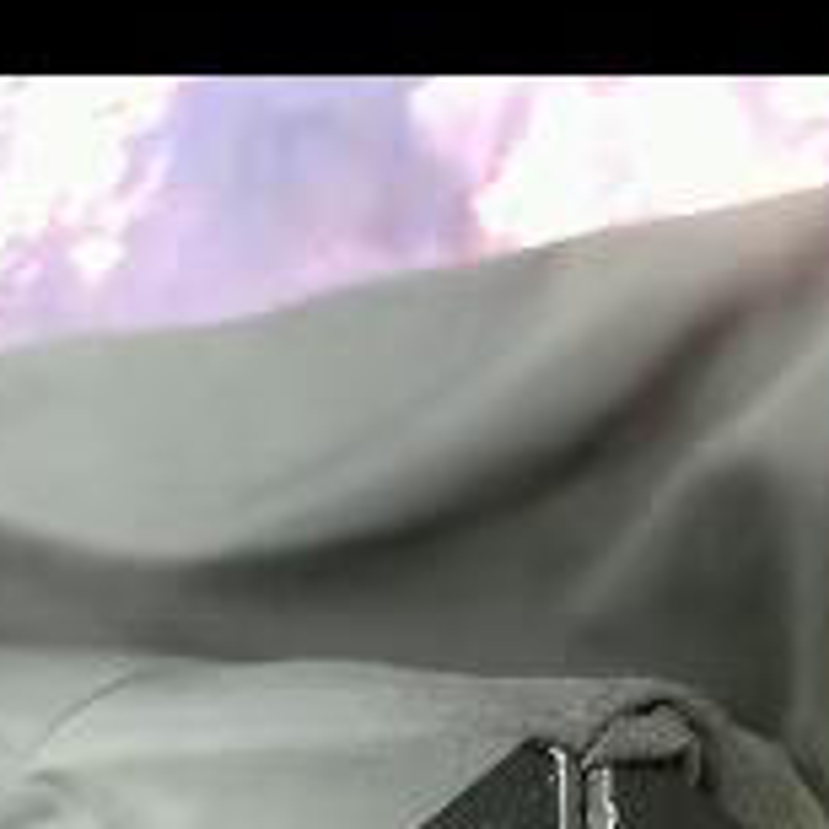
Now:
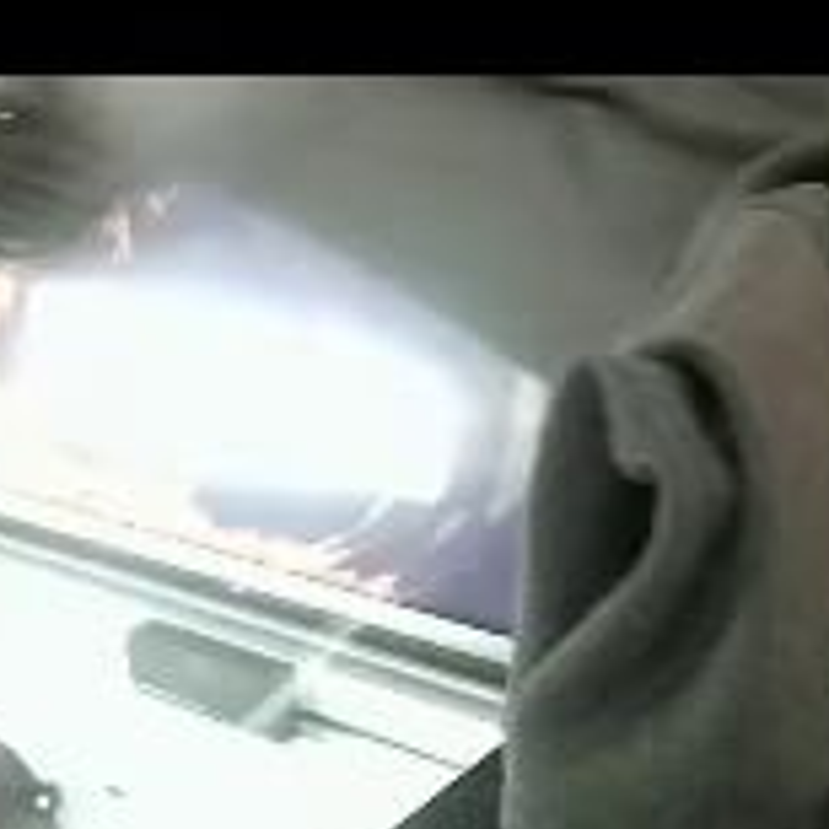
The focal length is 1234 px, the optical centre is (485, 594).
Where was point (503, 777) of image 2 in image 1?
on the gripper
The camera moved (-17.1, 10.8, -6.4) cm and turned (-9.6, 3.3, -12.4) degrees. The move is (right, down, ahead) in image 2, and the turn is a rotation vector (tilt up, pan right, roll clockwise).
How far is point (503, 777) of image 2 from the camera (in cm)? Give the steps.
Same point in image 1: it moves with the camera, so can't triangulate
Depth by eye ≈ 14.9 cm
